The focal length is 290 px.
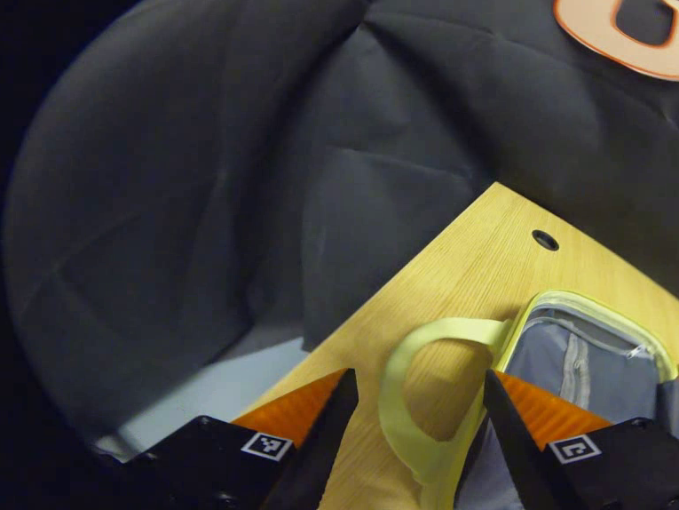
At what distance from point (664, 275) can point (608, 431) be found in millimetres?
575

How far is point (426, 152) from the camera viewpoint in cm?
47.5

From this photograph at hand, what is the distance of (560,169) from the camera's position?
347 mm

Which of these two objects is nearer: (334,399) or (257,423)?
(257,423)

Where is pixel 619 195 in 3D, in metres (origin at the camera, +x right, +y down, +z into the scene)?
(0.450, -0.117, 0.287)

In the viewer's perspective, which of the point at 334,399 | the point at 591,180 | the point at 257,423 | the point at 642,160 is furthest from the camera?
the point at 591,180

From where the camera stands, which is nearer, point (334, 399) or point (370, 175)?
point (334, 399)

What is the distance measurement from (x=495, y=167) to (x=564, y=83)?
0.733 ft

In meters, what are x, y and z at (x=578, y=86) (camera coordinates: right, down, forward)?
(0.328, -0.300, 0.239)

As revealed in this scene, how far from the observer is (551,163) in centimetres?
35.4

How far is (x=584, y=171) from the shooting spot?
31.6 centimetres

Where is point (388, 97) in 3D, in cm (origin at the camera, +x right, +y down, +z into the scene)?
(6.6, -32.1, 43.5)

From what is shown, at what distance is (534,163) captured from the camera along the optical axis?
0.377 meters

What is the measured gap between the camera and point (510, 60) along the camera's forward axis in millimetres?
287

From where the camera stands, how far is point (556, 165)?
0.350 metres

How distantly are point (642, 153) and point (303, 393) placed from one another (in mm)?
543

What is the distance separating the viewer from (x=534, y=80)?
28.3 centimetres

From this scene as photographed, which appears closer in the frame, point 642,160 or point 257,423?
point 257,423

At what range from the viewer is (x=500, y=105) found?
14.01 inches

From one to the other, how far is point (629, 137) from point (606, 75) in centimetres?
12.1

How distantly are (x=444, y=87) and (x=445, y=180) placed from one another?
0.667 ft

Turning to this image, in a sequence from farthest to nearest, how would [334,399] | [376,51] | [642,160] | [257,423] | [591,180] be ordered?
[376,51], [591,180], [642,160], [334,399], [257,423]

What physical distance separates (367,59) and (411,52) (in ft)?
0.262
